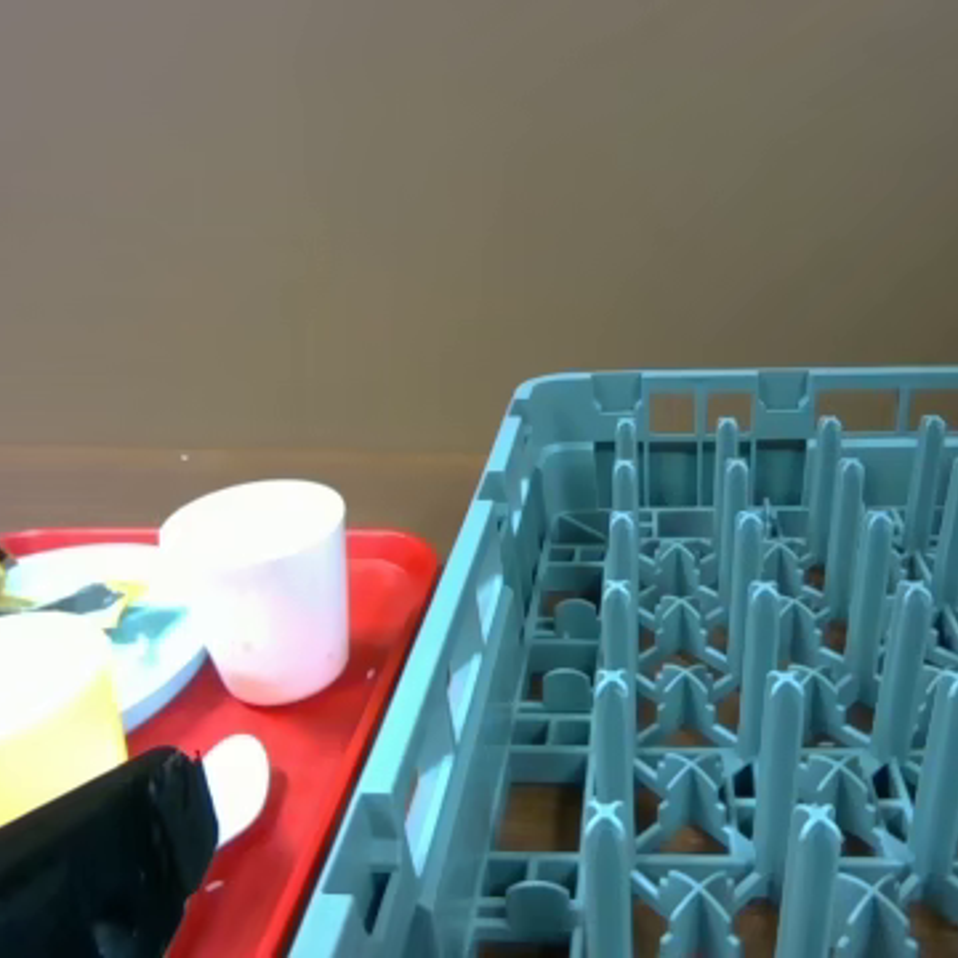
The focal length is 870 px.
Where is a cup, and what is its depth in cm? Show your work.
Pixel: (254, 541)
Edges: (251, 486), (257, 704)
Size in pixels = √((257 - 251)² + (704 - 486)²) = 218 px
True size ≈ 9.7 cm
Depth = focal length · true size / size in pixels = 870 · 9.7 / 218 = 38.7 cm
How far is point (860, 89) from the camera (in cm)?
53.9
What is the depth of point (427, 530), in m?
0.541
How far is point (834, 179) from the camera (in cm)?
56.1
